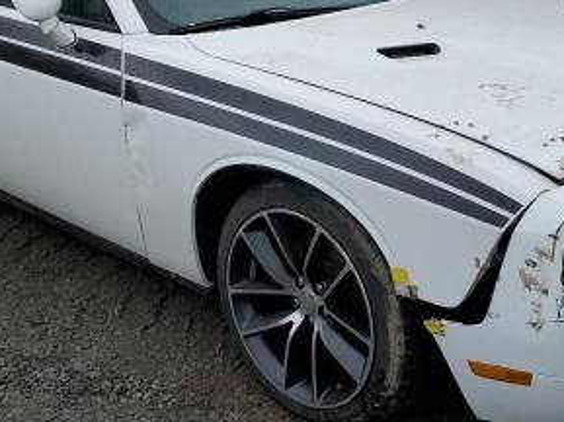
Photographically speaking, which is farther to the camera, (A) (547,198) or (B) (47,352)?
(B) (47,352)

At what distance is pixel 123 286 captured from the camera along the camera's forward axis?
4223 mm

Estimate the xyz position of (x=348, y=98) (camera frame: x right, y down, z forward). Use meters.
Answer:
(0.18, -0.31, 2.97)

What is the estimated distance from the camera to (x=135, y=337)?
12.6 ft

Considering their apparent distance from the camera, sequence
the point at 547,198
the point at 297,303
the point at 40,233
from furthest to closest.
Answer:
the point at 40,233 > the point at 297,303 > the point at 547,198

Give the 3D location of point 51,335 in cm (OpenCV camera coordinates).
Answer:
(-80, 43, 391)

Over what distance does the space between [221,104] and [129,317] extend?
43.9 inches

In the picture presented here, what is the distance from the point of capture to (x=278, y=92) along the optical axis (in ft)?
10.1

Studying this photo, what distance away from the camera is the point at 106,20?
363 centimetres

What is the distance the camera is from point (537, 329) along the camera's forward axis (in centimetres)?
255

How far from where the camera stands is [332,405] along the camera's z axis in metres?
3.16

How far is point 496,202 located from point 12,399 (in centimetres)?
176

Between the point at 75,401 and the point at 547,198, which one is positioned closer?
the point at 547,198

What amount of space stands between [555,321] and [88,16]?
6.44 feet

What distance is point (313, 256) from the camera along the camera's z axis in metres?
3.12

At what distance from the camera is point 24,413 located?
3.44m

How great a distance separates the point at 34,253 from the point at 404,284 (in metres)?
2.23

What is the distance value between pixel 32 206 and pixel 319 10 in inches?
53.2

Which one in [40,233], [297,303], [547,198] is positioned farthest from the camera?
[40,233]

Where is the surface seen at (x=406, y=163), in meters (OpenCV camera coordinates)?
(0.31, -0.12, 2.73)

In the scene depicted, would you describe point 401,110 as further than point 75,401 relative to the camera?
No

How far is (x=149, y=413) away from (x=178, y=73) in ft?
3.40

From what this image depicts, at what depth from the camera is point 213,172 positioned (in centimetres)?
325
